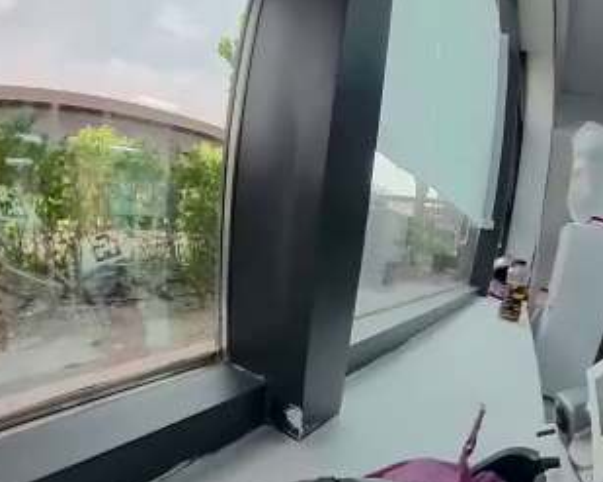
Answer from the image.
Input: camera distance: the point at (246, 412) less than the point at (71, 451)? (yes/no)
Output: no
Input: What's the depth to the point at (321, 301)?
Output: I'd estimate 25.0 cm.
Input: What distance separates the point at (447, 229) from the camera?
Output: Looks like 102.9 cm.
